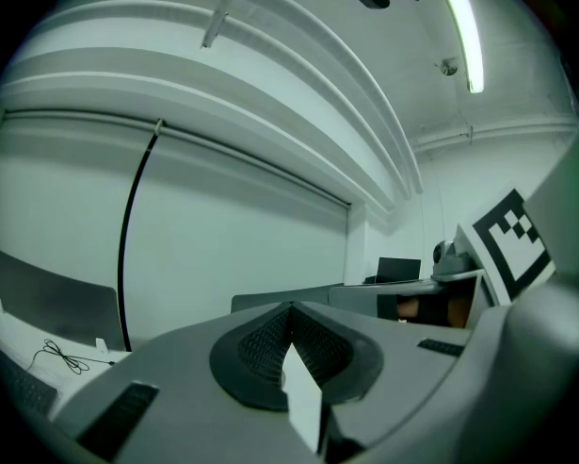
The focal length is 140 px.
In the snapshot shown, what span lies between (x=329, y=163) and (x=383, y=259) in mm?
1115

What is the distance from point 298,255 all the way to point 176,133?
109.7cm

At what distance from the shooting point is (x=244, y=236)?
80.5cm

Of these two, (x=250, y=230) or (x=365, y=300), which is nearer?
(x=365, y=300)

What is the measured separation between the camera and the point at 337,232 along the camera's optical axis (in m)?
1.377

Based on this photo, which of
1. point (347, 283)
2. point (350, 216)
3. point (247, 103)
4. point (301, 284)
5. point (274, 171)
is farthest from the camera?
point (350, 216)

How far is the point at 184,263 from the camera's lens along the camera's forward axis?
1.962ft

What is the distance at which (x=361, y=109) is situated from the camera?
146.9 cm

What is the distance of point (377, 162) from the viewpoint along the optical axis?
1537 mm

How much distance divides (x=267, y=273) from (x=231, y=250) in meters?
0.278

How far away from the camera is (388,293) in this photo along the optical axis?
86mm

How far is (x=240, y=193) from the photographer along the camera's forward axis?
2.635 feet

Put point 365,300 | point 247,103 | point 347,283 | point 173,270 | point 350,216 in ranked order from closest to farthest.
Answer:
1. point 365,300
2. point 173,270
3. point 247,103
4. point 347,283
5. point 350,216

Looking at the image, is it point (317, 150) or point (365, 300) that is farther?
point (317, 150)

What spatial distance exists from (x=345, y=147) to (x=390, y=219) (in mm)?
1546

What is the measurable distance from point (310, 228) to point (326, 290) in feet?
1.645

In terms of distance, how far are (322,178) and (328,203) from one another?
0.986 feet

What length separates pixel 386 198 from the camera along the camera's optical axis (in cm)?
164.8

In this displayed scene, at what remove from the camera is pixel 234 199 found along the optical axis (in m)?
0.781

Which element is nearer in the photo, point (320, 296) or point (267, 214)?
point (320, 296)

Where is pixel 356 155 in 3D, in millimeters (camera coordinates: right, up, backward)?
(602, 692, -1124)

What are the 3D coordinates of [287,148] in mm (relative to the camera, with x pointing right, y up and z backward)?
(-10, 501, -781)

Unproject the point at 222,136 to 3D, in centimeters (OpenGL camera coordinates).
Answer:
(-37.8, 54.6, -67.4)
